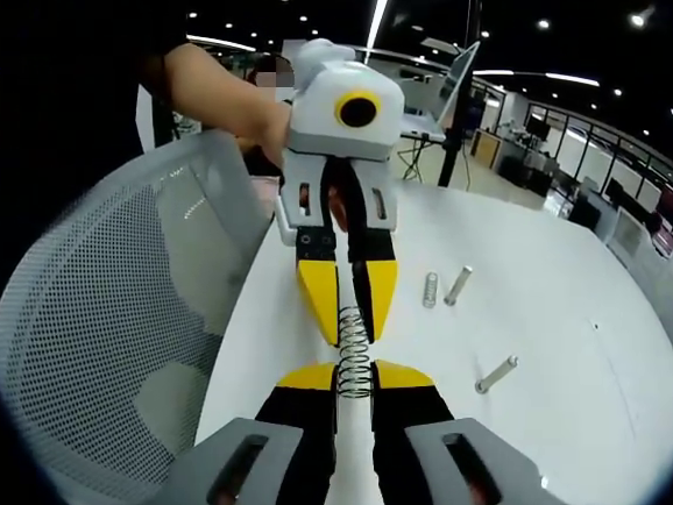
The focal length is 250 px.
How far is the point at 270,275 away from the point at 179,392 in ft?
0.579

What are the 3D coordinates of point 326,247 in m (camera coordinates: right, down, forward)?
(-0.006, -0.003, 0.147)

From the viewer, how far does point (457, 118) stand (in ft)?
1.875

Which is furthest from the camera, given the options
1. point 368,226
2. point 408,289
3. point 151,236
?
point 408,289

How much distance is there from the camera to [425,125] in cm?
50.8

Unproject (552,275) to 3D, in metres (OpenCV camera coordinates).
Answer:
(0.433, 0.044, 0.354)

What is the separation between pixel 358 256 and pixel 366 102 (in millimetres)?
97

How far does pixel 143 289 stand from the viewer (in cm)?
17.2

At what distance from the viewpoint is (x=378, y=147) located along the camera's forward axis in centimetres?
15.8

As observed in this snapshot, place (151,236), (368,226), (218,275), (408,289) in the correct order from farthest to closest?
(408,289), (218,275), (151,236), (368,226)

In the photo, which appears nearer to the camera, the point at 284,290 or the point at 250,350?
the point at 250,350

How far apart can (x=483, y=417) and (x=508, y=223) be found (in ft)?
1.636

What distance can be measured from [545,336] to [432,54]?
6.180 metres

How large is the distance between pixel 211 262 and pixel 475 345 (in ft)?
1.051

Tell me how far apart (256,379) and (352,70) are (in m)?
0.245

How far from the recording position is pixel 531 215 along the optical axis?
1.932 feet

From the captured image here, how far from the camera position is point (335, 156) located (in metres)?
0.166

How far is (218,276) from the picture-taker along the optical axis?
26.9 cm

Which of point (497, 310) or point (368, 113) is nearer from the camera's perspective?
point (368, 113)

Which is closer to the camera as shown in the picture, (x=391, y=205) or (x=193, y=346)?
(x=391, y=205)

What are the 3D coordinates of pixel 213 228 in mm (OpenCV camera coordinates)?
(-151, -30, 277)

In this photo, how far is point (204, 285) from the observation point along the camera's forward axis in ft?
0.806

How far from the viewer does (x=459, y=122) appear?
0.575 metres
